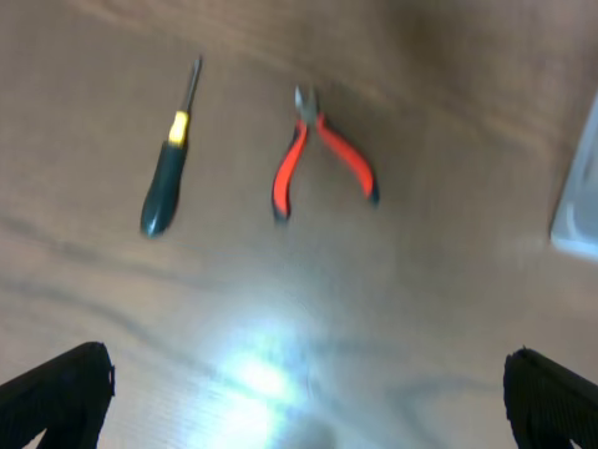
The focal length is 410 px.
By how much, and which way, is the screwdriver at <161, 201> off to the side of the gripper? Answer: left by 116 mm
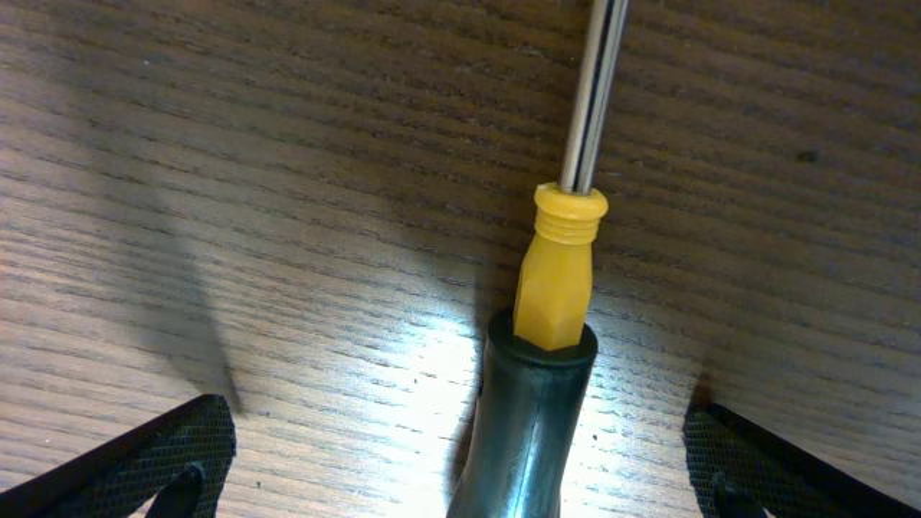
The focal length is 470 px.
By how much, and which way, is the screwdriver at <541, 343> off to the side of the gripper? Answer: right by 13 mm
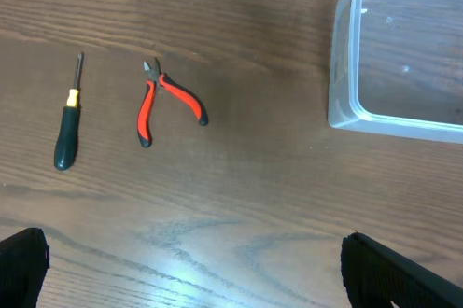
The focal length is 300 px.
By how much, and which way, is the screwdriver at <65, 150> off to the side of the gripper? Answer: left by 153 mm
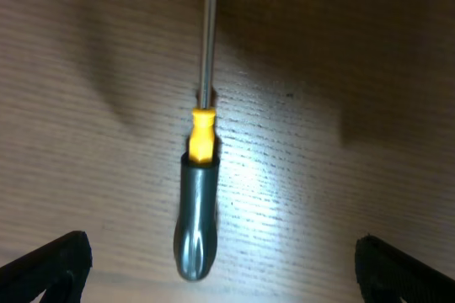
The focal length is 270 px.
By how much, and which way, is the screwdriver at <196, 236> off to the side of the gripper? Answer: left by 12 mm
